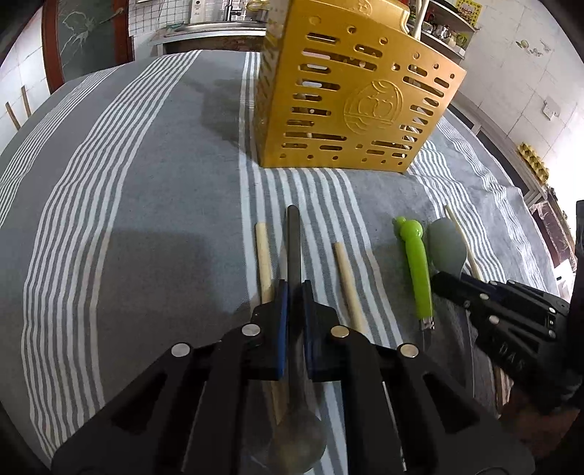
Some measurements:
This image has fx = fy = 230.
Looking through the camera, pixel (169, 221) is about 12.7cm away.
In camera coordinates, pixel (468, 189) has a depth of 22.9cm.
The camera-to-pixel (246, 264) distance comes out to 12.5cm.
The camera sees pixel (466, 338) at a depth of 12.2cm.
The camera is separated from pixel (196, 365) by 6.2cm.
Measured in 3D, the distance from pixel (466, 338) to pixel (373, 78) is 20.2cm.
